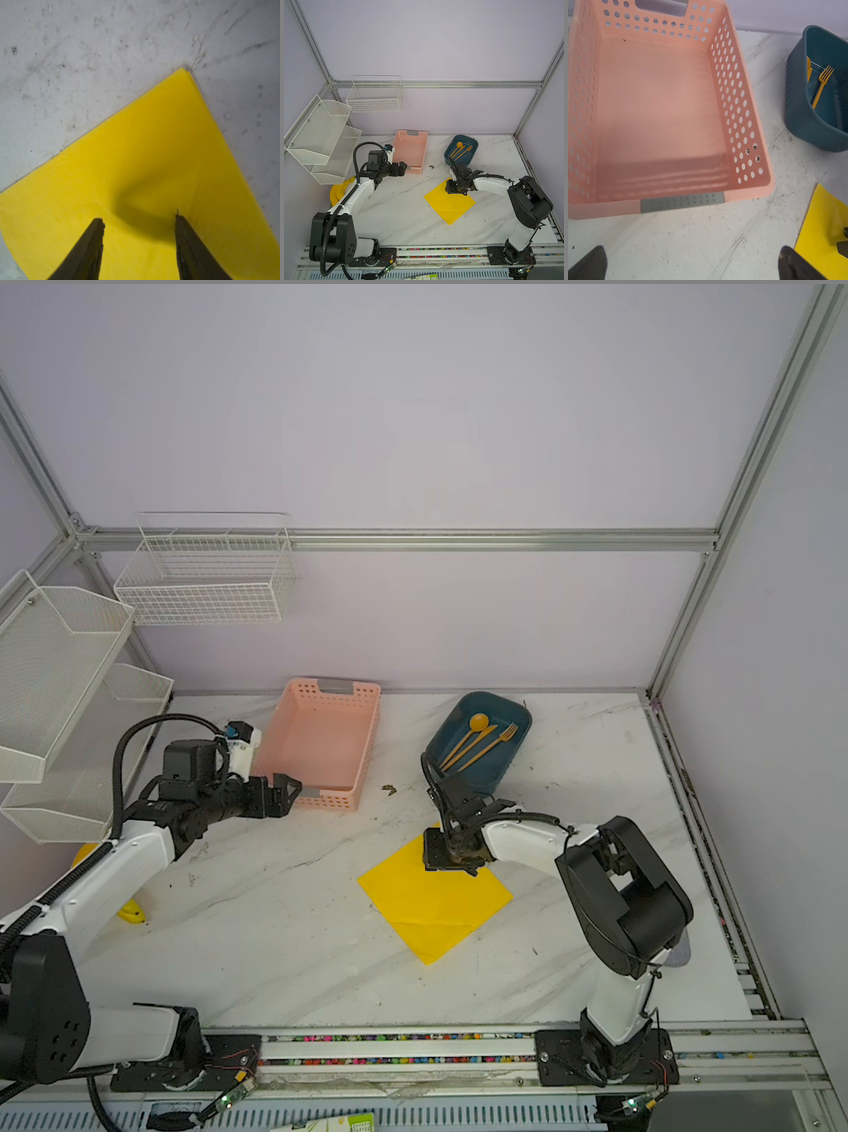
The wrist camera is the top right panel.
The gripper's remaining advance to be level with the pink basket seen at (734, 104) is 210 mm.
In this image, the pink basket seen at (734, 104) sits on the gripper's right.
